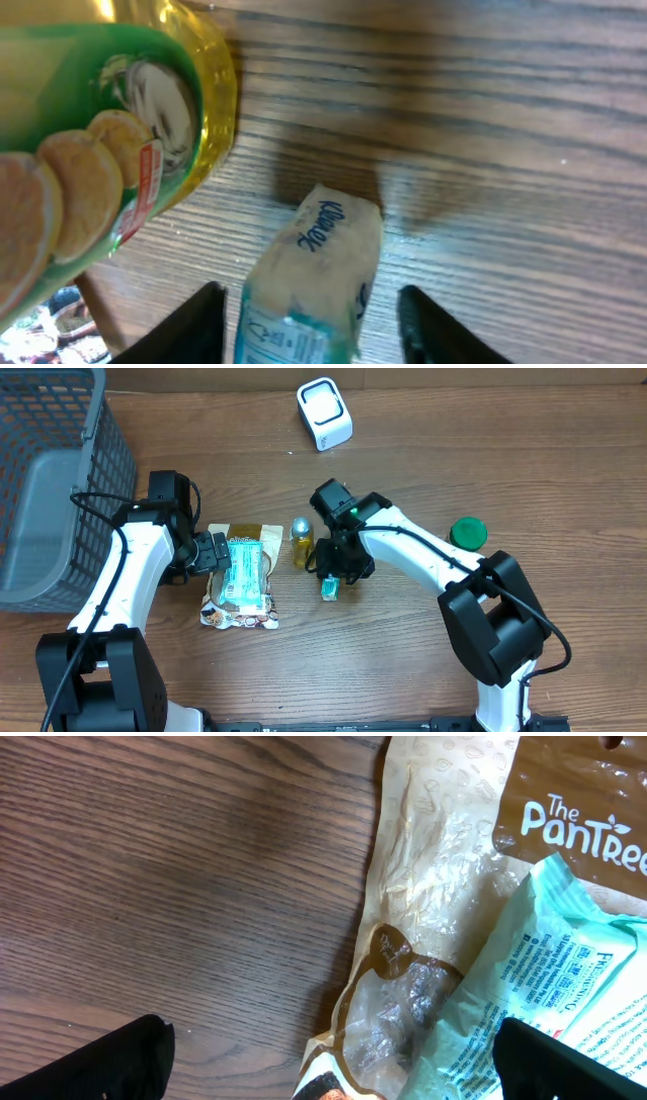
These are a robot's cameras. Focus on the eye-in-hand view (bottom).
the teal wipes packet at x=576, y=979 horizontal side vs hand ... right
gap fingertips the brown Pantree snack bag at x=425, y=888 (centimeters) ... 6.5
